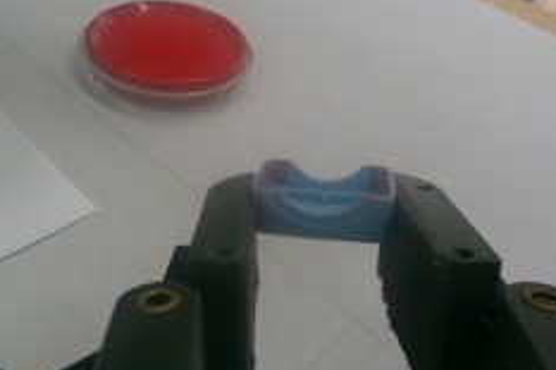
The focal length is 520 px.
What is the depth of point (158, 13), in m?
0.261
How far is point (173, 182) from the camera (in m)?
0.200
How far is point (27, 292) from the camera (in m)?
0.158
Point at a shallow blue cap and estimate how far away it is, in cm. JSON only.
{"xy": [323, 199], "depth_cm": 8.4}
